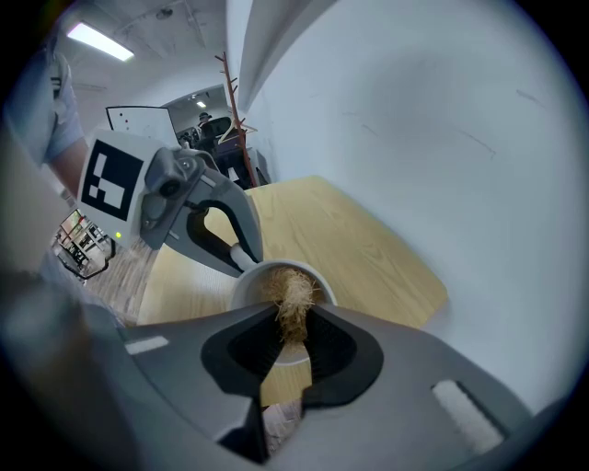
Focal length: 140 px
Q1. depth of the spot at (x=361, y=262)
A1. 25.4 centimetres

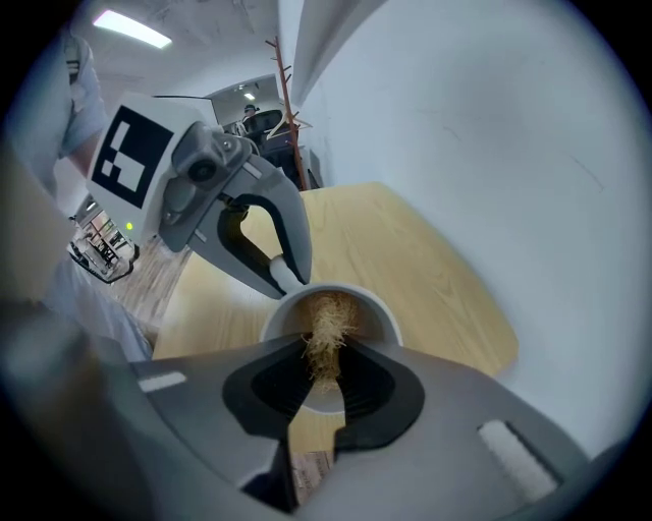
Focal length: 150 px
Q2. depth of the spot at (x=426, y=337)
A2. 17.6 centimetres

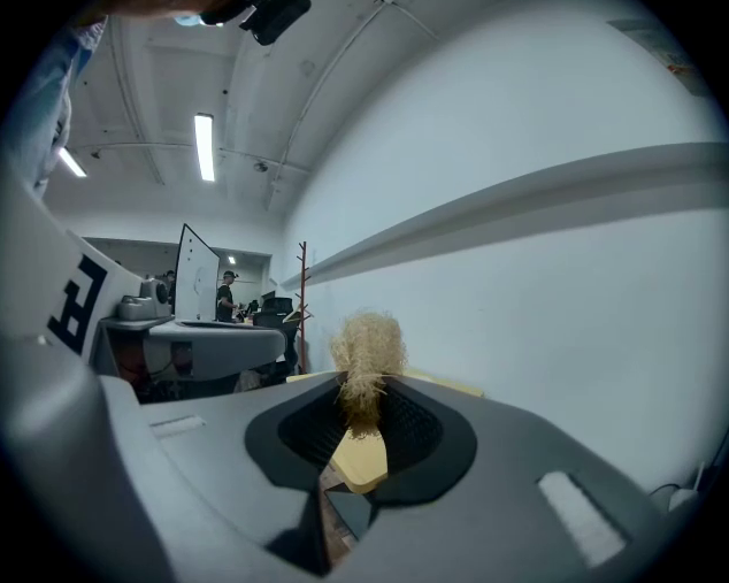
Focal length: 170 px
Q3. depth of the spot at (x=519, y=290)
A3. 49.4 centimetres

